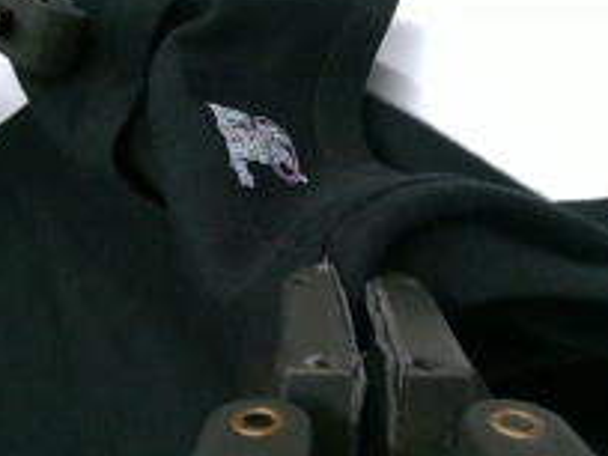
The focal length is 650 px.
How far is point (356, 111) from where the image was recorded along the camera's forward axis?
198mm

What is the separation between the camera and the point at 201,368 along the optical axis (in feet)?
0.643

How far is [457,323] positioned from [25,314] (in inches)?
6.88

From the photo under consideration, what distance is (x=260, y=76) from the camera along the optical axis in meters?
0.183

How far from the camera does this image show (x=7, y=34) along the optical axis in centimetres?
18.0

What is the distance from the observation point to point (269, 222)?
0.467ft

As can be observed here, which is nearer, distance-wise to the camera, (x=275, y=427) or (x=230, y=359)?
(x=275, y=427)

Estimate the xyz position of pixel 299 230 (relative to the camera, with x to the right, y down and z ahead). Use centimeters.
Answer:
(-0.1, 0.1, 12.4)

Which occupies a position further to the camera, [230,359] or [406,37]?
[406,37]

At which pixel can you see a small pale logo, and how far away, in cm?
(254, 144), 16.6 cm

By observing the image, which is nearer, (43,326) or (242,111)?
(242,111)

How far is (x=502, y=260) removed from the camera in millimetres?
112

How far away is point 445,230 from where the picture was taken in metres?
0.115

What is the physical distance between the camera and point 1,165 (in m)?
0.279

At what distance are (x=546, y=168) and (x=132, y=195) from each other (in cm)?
12.1

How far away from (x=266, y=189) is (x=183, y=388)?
0.248ft

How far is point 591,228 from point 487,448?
0.069 m

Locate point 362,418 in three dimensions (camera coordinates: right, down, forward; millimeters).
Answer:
(8, 26, 88)
